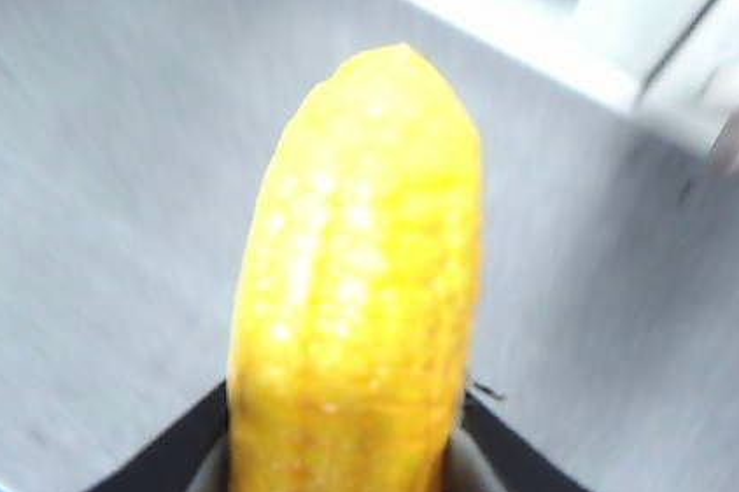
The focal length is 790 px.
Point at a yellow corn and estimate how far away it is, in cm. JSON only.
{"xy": [358, 275], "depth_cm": 9.6}
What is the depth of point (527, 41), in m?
0.298
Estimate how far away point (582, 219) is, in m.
0.326
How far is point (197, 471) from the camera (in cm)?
9.6
